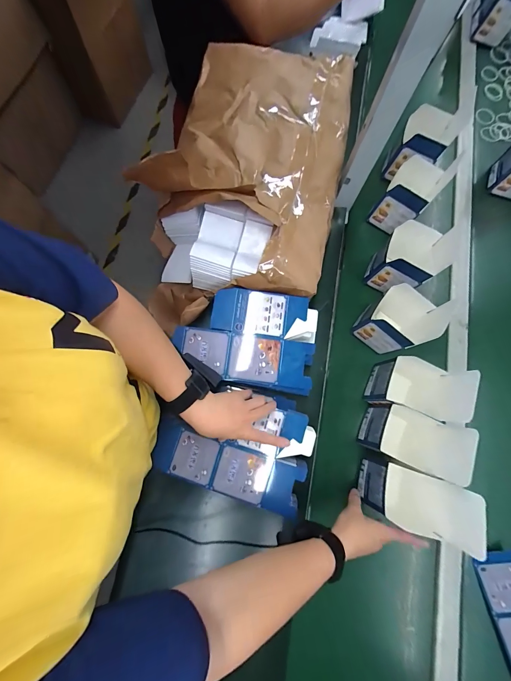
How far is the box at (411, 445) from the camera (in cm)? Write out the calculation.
Endpoints: (360, 423), (474, 460)
Real size ≈ 20.8 cm
Size in the image = √((474 − 360)² + (460 − 423)²) = 120 px
Focal length ≈ 290 px
Depth = focal length × real size / size in the image = 290 × 20.8 / 120 = 50.3 cm
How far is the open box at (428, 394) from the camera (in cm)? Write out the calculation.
Endpoints: (369, 376), (476, 399)
Real size ≈ 19.7 cm
Size in the image = √((476 − 369)² + (399 − 376)²) = 109 px
Depth = focal length × real size / size in the image = 290 × 19.7 / 109 = 52.4 cm
